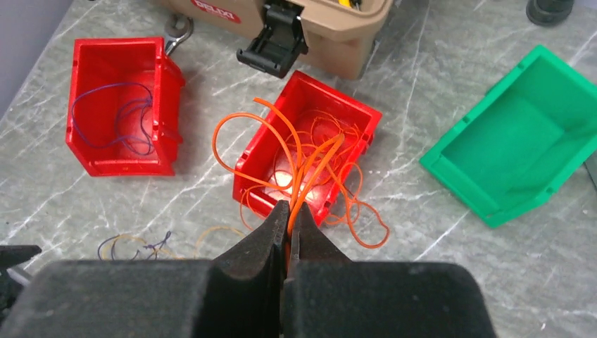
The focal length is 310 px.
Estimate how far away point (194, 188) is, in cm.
44.6
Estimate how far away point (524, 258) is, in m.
0.385
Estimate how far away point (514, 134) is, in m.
0.406
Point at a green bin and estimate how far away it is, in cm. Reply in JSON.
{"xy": [521, 141], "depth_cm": 40.4}
